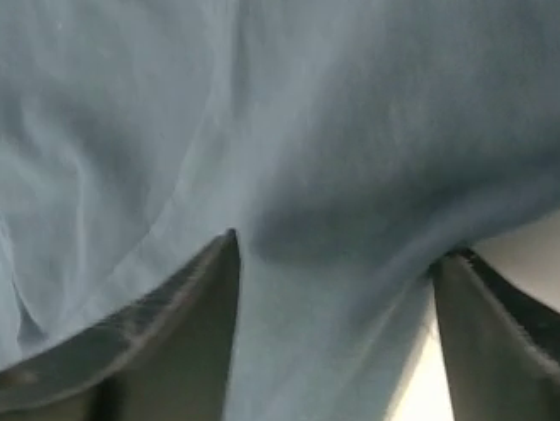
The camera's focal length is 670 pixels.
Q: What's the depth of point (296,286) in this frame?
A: 160 millimetres.
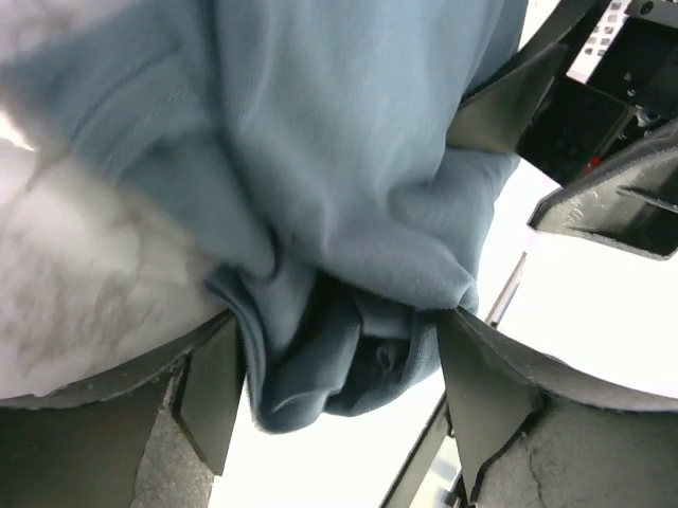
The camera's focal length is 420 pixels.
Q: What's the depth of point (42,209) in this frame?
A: 85 millimetres.
